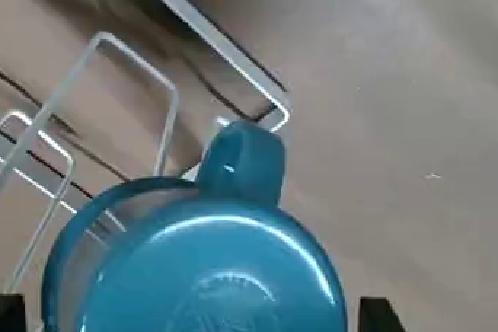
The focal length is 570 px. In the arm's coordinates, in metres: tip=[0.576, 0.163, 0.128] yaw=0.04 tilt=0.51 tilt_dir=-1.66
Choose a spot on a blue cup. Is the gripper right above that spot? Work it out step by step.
Blue cup: at (195, 307)
Going straight down, the gripper lands at: (231, 67)
Gap right in the picture: about 0.003 m
Gap up in the picture: about 0.027 m, after correcting for the viewing angle (in raw pixels, the point is below the landing spot)
Picture right, in the arm's axes = (cos(yaw), sin(yaw)) = (cos(0.04), sin(0.04)) = (0.999, 0.040)
Picture up, in the arm's axes = (-sin(yaw), cos(yaw)) = (-0.040, 0.999)
Move = gap right * picture right + gap up * picture up = 0.003 * (0.999, 0.040) + 0.027 * (-0.040, 0.999) = (0.002, 0.027) m
New position = tip + move = (0.576, 0.163) + (0.002, 0.027) = (0.578, 0.190) m
Length of the move = sqrt(0.002^2 + 0.027^2) = 0.027 m
Lined up (within 0.02 m)? 0.027 >= 0.02, so no
